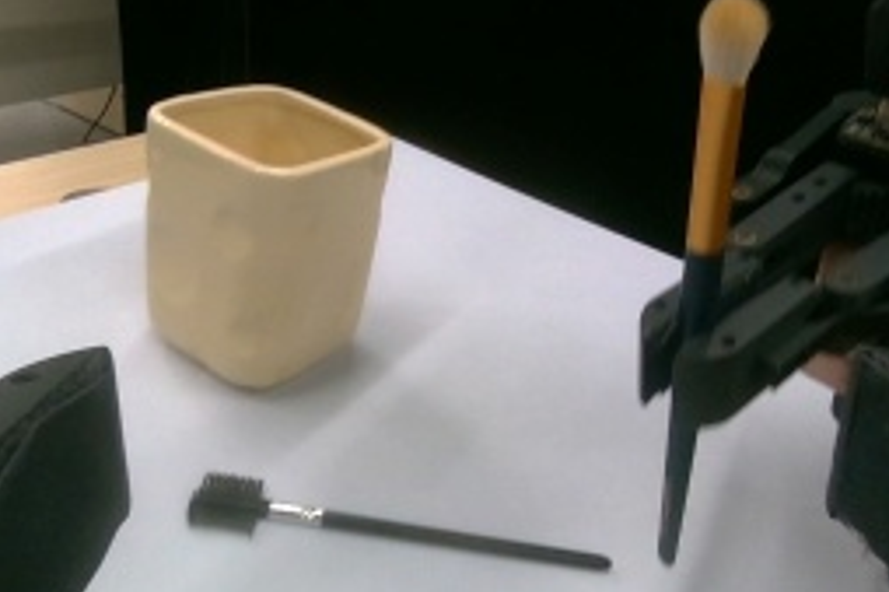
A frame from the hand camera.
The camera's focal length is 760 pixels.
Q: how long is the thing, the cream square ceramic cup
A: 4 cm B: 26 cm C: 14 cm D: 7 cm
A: C
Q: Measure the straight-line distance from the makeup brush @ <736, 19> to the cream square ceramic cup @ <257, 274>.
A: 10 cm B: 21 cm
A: B
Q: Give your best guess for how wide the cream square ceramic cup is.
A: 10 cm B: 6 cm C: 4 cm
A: A
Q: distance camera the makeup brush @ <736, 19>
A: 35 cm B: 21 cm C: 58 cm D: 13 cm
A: D
